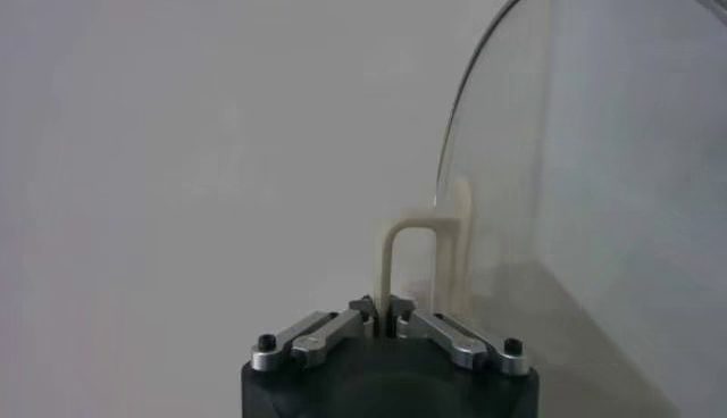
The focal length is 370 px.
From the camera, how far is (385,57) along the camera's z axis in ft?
1.210

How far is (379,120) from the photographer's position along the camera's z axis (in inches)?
14.75
